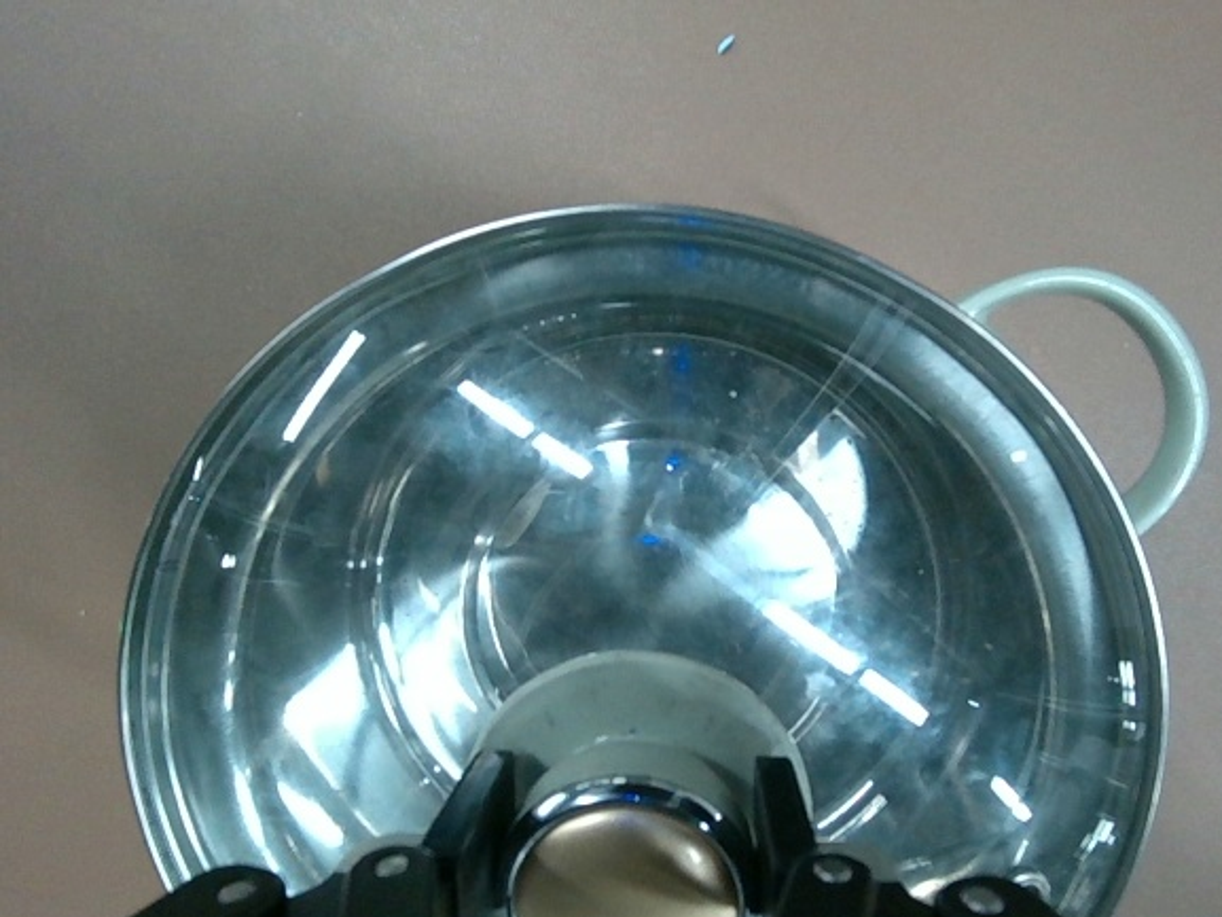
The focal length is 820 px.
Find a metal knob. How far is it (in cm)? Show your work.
Location: (625, 901)
Endpoints: (511, 906), (742, 906)
Span in pixels = 742 - 511 = 231 px
Physical span ≈ 3.8 cm
Depth = focal length × physical span / span in pixels = 820 × 3.8 / 231 = 13.5 cm
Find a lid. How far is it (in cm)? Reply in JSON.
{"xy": [638, 511], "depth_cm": 25.5}
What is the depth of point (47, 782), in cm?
34.2
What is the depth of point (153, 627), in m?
0.187
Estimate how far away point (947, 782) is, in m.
0.222
